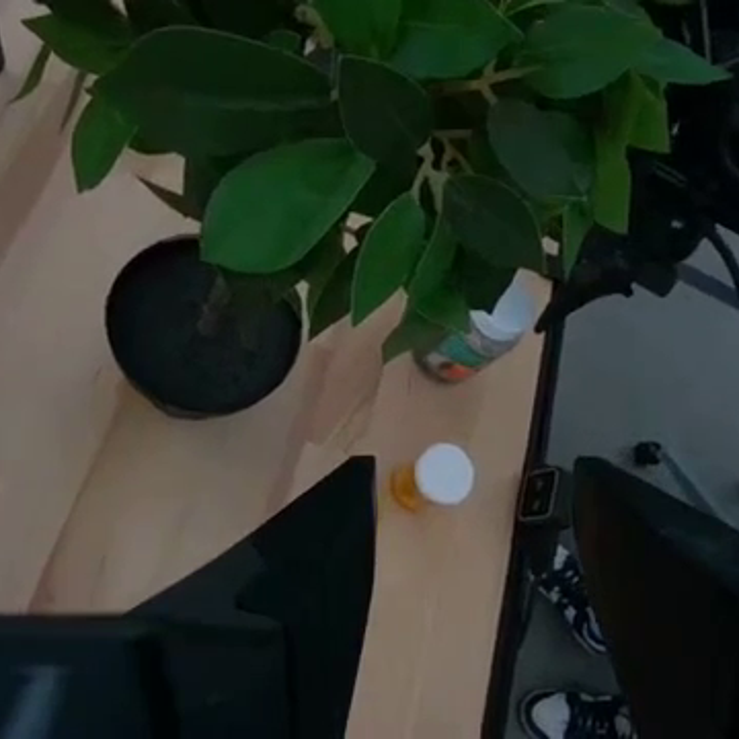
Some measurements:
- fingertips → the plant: 9cm
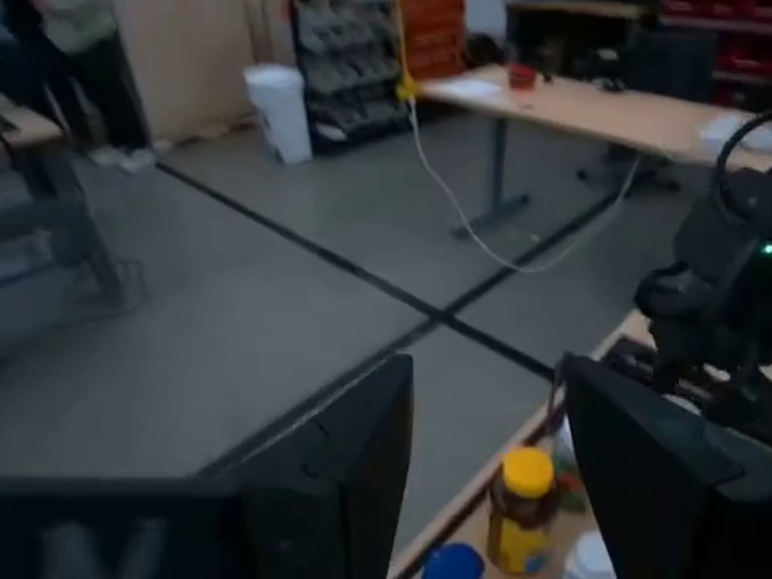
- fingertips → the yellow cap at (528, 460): 42cm
